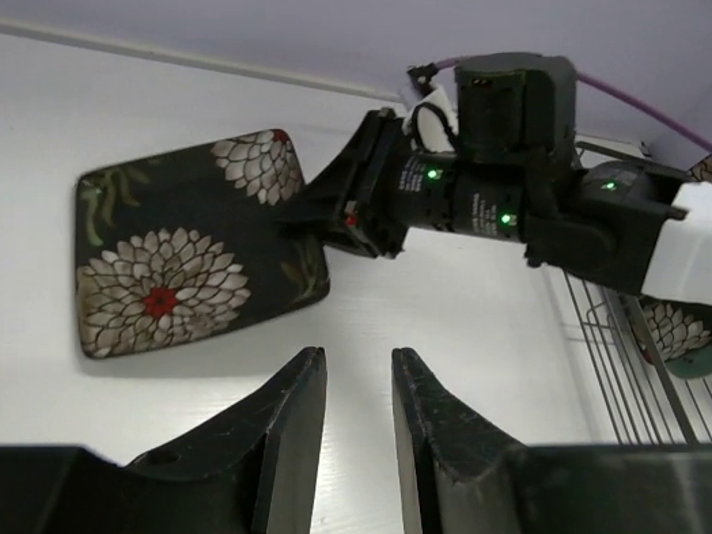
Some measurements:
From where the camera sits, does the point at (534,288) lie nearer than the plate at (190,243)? nope
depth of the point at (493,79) 30.3cm.
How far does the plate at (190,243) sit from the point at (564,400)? Looks like 38.4cm.
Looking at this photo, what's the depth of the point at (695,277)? Looks like 28.1cm.
